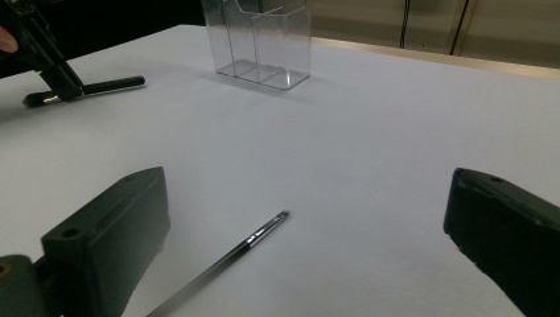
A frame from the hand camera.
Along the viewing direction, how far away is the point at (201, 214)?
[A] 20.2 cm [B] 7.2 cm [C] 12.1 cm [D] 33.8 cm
A
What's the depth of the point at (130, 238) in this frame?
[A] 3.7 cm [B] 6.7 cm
B
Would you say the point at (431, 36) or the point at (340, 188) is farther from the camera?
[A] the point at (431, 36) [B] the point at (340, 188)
A
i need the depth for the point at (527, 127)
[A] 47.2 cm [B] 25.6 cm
B
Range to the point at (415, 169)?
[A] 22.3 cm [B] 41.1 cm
A
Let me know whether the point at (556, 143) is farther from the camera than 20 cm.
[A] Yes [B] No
A
